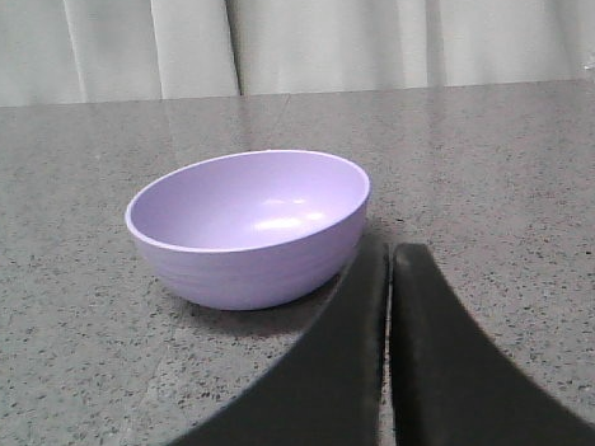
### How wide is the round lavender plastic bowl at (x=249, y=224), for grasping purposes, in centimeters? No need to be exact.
Probably around 12 centimeters.

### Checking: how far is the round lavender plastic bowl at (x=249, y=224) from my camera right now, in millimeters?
405 millimeters, roughly.

